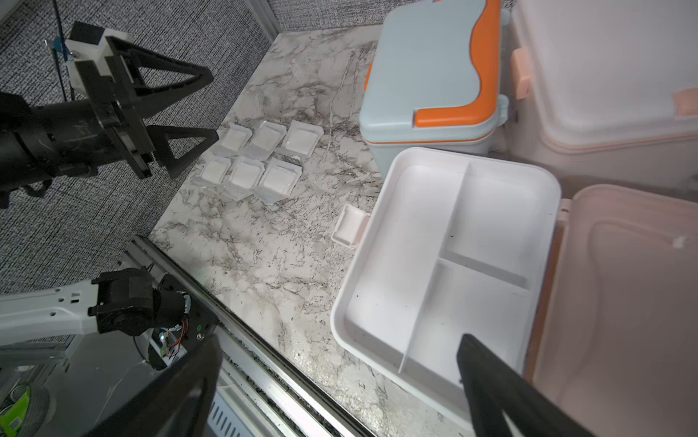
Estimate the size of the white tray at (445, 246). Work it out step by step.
Real size: about 22.0 cm
Opposite edges: (406, 390), (500, 159)
Size in pixels = sqrt((500 - 406)^2 + (390 - 159)^2) = 249 px
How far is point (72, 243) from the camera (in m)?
0.595
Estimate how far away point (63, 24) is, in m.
0.497
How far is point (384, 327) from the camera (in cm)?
25.1
